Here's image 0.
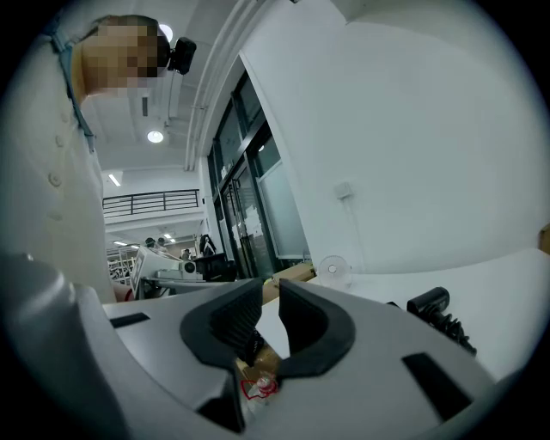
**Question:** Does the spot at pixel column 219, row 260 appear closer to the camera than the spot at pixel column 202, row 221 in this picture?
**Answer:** yes

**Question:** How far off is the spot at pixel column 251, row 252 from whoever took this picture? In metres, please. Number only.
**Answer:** 2.56

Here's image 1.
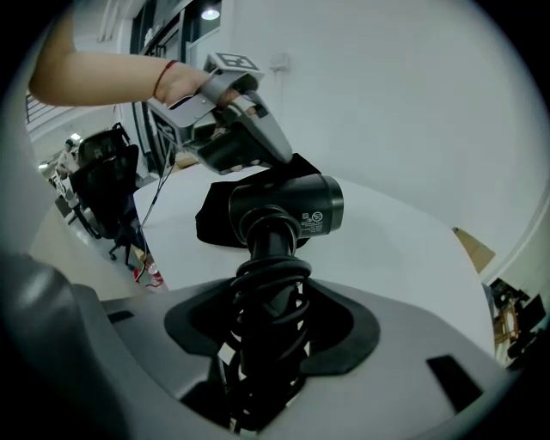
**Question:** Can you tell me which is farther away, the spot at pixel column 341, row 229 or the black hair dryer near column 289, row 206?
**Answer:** spot at pixel column 341, row 229

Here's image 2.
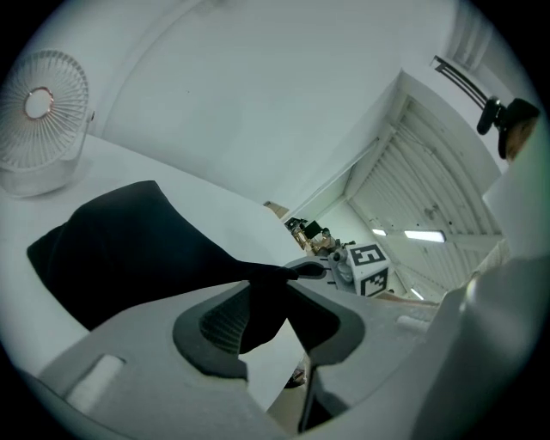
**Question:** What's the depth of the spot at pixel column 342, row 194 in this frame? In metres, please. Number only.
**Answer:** 4.12

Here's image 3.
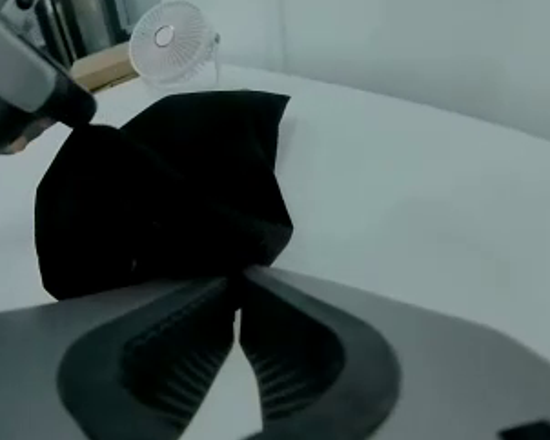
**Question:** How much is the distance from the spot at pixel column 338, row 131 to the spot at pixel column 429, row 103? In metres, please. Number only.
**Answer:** 0.25

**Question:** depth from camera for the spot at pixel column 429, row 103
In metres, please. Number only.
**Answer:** 0.45

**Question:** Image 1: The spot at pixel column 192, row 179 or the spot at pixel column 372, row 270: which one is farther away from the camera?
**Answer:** spot at pixel column 192, row 179

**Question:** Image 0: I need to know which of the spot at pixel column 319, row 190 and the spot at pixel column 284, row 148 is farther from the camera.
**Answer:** spot at pixel column 284, row 148

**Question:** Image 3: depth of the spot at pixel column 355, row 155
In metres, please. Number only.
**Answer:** 0.31

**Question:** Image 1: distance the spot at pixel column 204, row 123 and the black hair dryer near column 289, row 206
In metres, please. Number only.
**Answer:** 0.13

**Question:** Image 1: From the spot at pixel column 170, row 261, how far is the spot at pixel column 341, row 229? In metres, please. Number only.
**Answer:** 0.33

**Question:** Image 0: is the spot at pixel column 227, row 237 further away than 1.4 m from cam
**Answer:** yes

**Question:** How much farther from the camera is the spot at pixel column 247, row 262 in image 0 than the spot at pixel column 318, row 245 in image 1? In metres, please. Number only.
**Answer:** 2.35

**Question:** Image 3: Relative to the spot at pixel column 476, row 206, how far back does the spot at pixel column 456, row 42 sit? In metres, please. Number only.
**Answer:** 0.11

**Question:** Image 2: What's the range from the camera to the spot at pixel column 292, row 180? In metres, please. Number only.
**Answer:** 1.06

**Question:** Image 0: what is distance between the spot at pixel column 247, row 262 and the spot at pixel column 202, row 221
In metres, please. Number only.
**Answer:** 2.71

